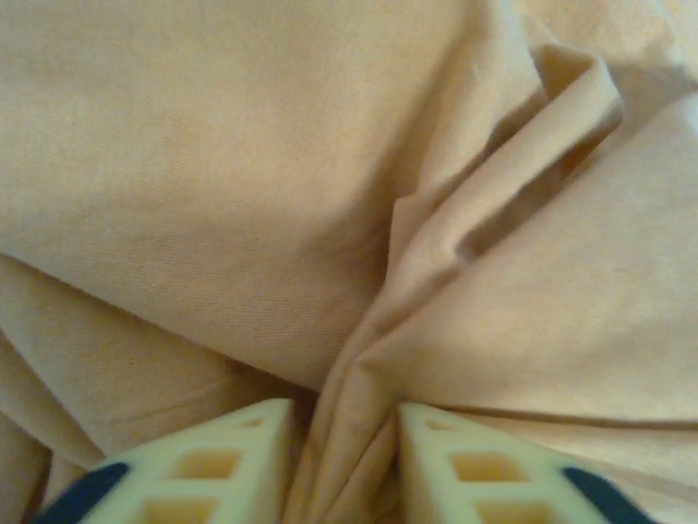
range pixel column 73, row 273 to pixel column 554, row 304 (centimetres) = 10
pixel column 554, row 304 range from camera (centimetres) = 9
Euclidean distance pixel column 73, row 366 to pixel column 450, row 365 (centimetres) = 8
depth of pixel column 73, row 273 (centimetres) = 8
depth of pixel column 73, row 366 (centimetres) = 9
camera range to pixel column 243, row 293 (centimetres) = 9
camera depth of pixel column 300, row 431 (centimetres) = 10
